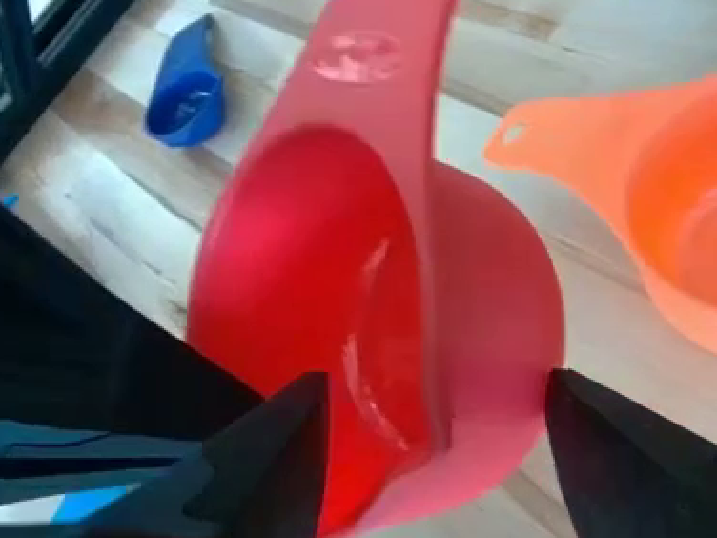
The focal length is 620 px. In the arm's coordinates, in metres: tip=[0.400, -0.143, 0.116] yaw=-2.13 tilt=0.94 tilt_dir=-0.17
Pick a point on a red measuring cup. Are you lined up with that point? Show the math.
Red measuring cup: at (374, 271)
Going straight down, the gripper lands at: (446, 401)
Gap right in the picture ≈ -0.021 m
Gap up in the picture ≈ 0.038 m
Picture right, in the arm's axes = (cos(yaw), sin(yaw)) = (cos(-2.13), sin(-2.13)) = (-0.531, -0.848)
Picture up, in the arm's axes = (-sin(yaw), cos(yaw)) = (0.848, -0.531)
Move = gap right × picture right + gap up × picture up = -0.021 × (-0.531, -0.848) + 0.038 × (0.848, -0.531) = (0.043, -0.002) m
Goal = tip + move = (0.400, -0.143) + (0.043, -0.002) = (0.443, -0.145) m
Distance to move = √(0.043² + (-0.002)²) = 0.043 m
Lined up (within 0.02 m)? 0.043 ≥ 0.02, so no
